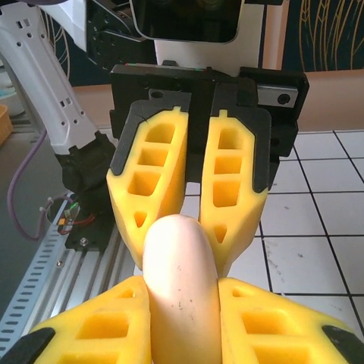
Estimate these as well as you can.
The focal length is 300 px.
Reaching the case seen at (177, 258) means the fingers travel 0.2 cm left, 1.7 cm up and 0.3 cm back.
